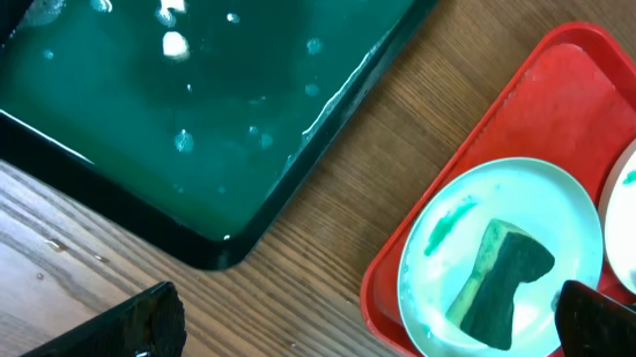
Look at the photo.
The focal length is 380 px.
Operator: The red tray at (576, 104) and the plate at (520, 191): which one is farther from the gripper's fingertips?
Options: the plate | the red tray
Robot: the red tray
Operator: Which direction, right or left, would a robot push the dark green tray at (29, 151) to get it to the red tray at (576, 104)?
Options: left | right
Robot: right
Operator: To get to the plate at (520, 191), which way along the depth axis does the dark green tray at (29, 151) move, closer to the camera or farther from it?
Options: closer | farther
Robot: farther
